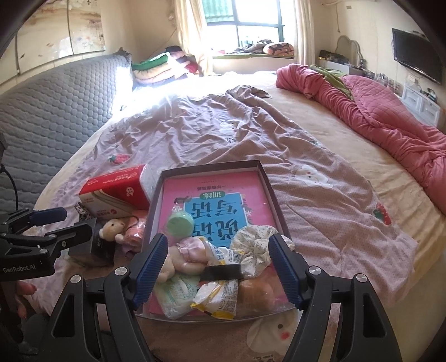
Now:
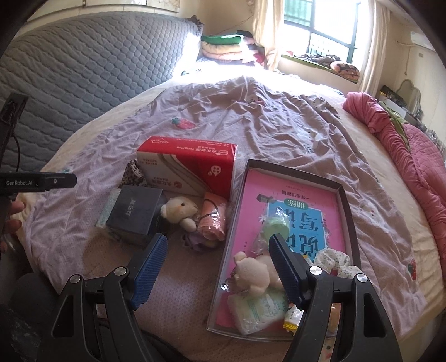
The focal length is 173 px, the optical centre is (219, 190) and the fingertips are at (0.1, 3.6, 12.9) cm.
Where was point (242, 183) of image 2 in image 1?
[155, 194]
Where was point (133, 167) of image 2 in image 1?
[77, 208]
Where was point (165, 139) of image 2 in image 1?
[96, 179]
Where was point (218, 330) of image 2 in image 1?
[151, 316]
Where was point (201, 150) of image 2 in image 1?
[118, 179]
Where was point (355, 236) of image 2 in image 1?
[278, 204]
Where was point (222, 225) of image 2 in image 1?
[142, 232]
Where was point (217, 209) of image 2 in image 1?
[139, 221]
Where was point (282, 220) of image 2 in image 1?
[178, 214]
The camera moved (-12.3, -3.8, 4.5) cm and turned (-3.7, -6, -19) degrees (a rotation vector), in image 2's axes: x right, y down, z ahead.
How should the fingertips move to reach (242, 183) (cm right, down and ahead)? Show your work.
Match in image 1: (155, 194)
Lens distortion: small
Without the rotation = (155, 194) rotated by (3.7, 6, 19) degrees = (178, 166)
Shift in x = 178 − 242 = -64 px
Pixels from centre = 178 − 219 = -41 px
Depth = (focal length × move right − pixels from centre × move ahead) ÷ shift = (173 × (-12.3) − (-41) × 4.5) ÷ (-64) = (-2127.9 − (-184.5)) ÷ (-64) = -1943.4 ÷ (-64) = 30.4 cm
Right of the camera = (x − centre x) × depth ÷ focal length = (242 − 219) × 30.4 ÷ 173 = 4.0 cm
Down from the camera = (y − centre y) × depth ÷ focal length = (183 − 190) × 30.4 ÷ 173 = -1.2 cm
Offset = (right, down, depth) − fingertips = (4.0, -1.2, 30.4) − (0.1, 3.6, 12.9) = (3.9, -4.8, 17.5) cm
Between the fingers? no
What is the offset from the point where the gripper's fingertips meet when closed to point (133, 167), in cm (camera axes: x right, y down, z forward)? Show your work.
Match in image 1: (77, 208)
Lens distortion: too large to triangulate
Depth by eye ≈ 26.2 cm
Right of the camera ≈ -14.5 cm
Down from the camera ≈ -3.9 cm
Offset = (right, down, depth) − fingertips = (-14.5, -3.9, 26.2) − (0.1, 3.6, 12.9) = (-14.6, -7.5, 13.3) cm
Between the fingers? no
